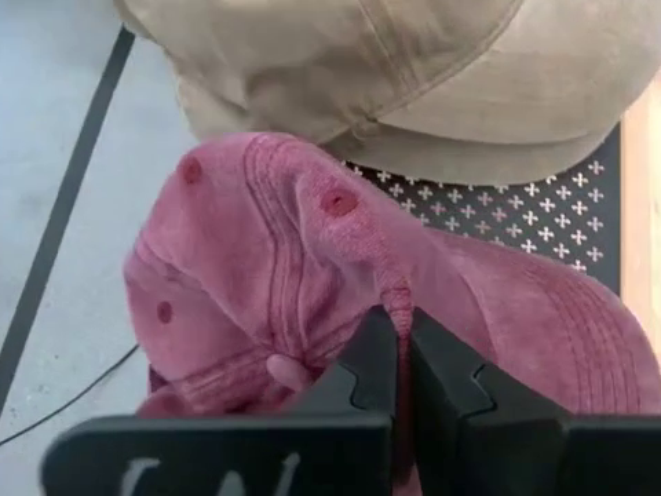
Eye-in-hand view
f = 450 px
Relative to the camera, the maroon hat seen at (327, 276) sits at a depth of 12cm.
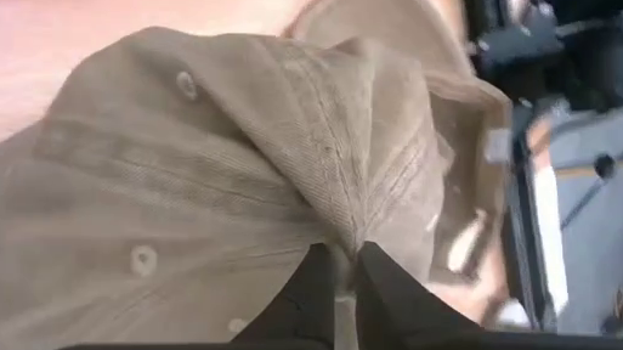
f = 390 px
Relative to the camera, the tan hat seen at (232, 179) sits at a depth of 11cm.
